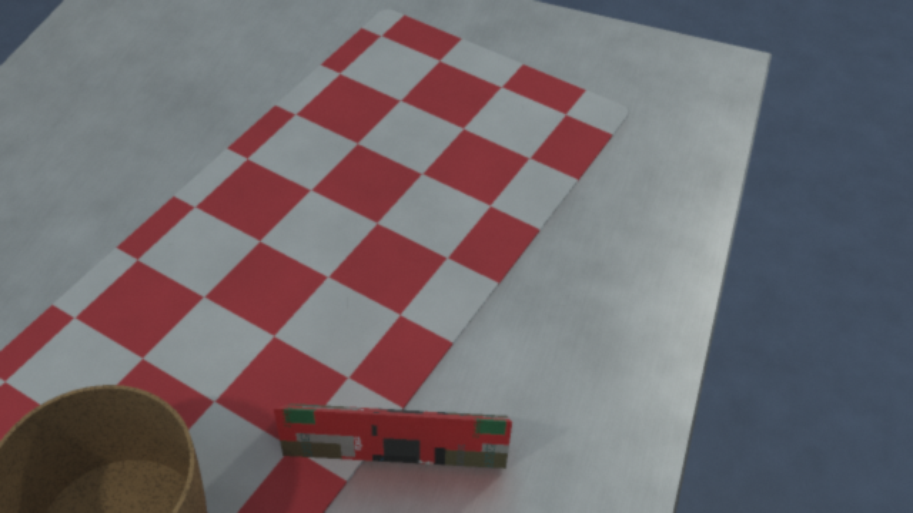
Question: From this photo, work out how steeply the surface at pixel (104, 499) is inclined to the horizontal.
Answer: About 0°

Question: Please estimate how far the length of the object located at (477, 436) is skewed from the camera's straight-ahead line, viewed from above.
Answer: About 90°

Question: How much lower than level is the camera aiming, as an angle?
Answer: About 50°

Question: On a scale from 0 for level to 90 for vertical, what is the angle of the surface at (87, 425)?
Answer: About 87°

